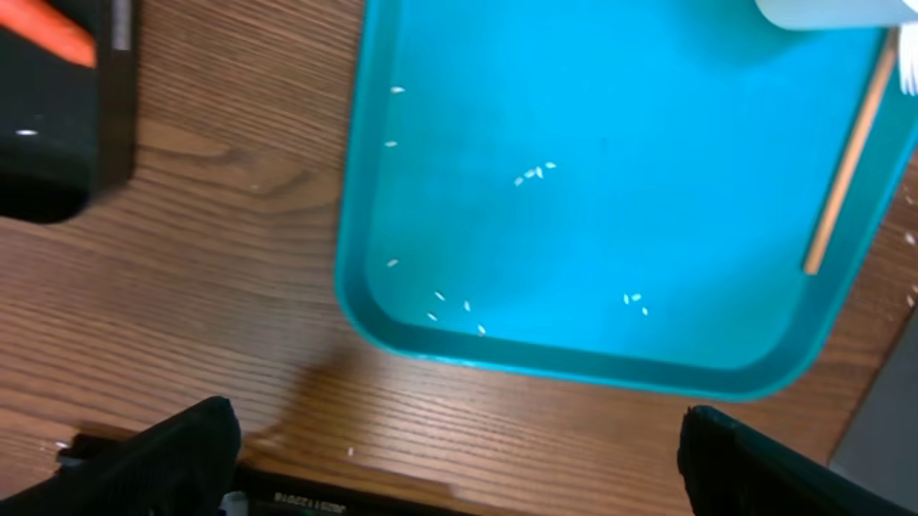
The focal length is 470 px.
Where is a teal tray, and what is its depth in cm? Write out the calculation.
Pixel: (683, 106)
Edge pixels: (349, 152), (881, 217)
Size in the image = sqrt((881 - 349)^2 + (217 - 152)^2) = 536 px
Physical size: about 30.1 cm
Distance from the camera = focal length * physical size / size in the image = 470 * 30.1 / 536 = 26.4 cm
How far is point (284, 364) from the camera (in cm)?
28.7
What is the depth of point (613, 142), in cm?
25.5
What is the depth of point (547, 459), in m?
0.323
